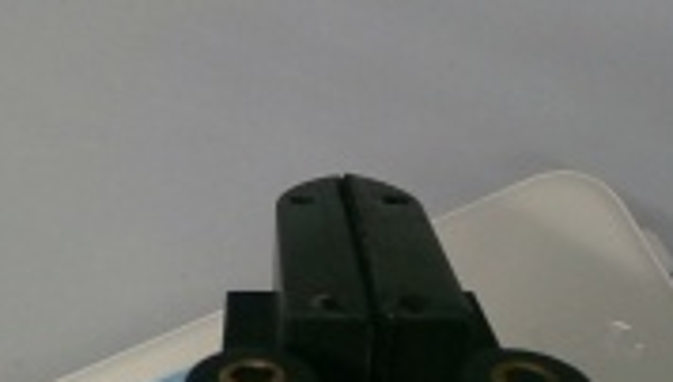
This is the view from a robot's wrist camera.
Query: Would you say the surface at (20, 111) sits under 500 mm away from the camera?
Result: Yep
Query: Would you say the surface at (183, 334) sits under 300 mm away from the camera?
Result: Yep
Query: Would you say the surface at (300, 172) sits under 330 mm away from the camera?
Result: Yep
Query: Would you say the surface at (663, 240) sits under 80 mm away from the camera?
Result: Nope
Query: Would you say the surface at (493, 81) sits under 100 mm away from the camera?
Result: Nope
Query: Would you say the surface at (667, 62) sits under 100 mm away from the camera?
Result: Nope
